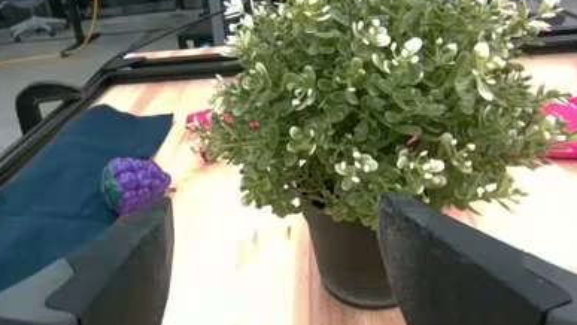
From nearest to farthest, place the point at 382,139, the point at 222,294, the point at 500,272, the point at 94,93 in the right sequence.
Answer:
the point at 500,272 < the point at 382,139 < the point at 222,294 < the point at 94,93

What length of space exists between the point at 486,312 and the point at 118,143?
50.4 cm

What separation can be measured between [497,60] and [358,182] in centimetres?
7.3

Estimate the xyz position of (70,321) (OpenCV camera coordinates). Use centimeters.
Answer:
(-2.5, 1.9, 5.5)

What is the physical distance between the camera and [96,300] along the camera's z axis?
0.06 m

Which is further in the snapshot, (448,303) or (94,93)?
(94,93)

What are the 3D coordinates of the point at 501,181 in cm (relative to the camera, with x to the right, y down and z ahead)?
(9.5, 0.8, 23.2)

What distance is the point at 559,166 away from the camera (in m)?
0.45

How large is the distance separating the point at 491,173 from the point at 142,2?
452.0 centimetres

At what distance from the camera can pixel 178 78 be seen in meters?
0.78

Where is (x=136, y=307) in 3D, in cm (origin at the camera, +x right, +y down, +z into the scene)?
(-2.5, 2.3, 7.7)

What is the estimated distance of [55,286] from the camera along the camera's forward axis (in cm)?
6.3

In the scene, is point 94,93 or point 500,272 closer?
point 500,272

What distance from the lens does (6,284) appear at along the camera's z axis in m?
0.34

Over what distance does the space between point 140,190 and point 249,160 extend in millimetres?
221

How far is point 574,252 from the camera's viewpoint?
0.35 meters

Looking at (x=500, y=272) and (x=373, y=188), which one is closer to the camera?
(x=500, y=272)

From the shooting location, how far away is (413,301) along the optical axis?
0.309 ft

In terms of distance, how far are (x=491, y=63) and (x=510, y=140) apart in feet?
0.13

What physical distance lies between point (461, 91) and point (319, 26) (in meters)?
0.06

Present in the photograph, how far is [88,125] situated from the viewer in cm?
54.9

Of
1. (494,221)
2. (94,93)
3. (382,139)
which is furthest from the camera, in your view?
(94,93)

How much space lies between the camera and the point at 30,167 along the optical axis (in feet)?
1.57
